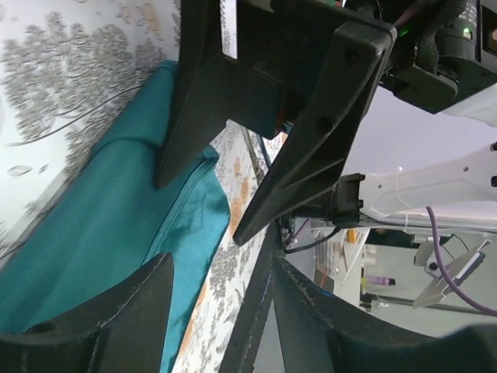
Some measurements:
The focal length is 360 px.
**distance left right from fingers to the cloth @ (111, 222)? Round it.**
Maybe 6 cm left.

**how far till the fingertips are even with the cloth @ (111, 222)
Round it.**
3 cm from the fingertips.

